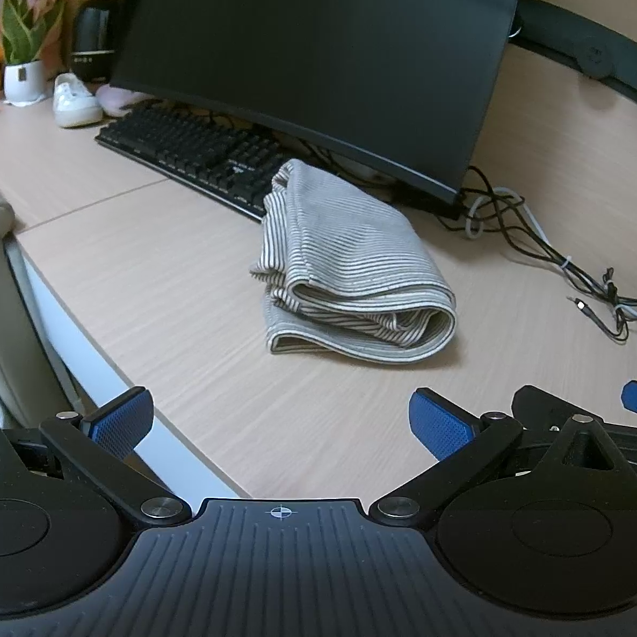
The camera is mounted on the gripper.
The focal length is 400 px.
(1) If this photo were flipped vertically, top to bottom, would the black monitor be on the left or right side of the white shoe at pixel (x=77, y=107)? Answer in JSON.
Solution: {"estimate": "right"}
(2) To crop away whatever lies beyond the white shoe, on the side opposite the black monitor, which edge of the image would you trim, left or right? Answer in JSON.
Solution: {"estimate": "left"}
